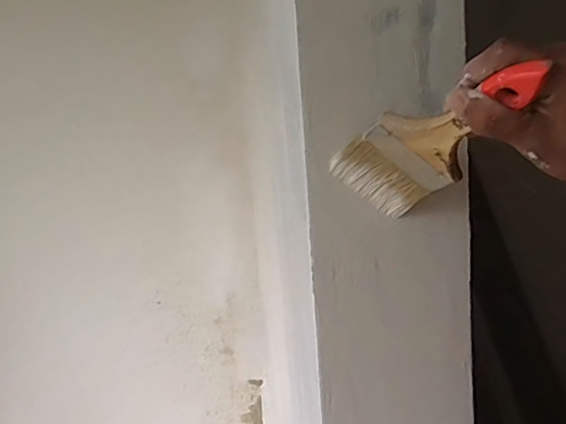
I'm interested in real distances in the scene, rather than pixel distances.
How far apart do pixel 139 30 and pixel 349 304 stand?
111.0cm

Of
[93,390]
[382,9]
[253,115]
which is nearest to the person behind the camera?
[382,9]

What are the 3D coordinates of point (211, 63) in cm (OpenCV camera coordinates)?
(-19.0, -39.2, 127.8)

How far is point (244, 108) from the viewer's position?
1289mm

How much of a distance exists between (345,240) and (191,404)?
113.8 cm

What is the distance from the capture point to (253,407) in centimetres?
142.5

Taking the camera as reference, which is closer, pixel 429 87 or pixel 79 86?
pixel 429 87

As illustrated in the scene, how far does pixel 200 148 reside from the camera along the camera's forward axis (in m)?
1.341

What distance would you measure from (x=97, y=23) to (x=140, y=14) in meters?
0.127

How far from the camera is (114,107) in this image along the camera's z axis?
133.0 cm

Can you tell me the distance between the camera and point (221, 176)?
4.406ft

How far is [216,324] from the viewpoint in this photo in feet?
4.494

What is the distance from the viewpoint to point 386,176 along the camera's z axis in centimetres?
42.1

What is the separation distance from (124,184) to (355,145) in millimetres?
1098

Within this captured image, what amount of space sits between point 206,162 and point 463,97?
3.627 ft

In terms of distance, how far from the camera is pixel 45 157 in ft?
4.376

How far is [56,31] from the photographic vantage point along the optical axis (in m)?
1.293

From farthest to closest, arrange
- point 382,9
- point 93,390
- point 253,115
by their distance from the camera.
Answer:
point 93,390 > point 253,115 > point 382,9

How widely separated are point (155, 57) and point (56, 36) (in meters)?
0.281

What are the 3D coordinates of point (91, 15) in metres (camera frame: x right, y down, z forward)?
(-0.517, -0.531, 1.285)

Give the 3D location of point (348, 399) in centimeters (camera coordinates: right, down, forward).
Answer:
(6.1, 17.6, 46.4)

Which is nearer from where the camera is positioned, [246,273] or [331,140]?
[331,140]

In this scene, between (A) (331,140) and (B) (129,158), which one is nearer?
(A) (331,140)
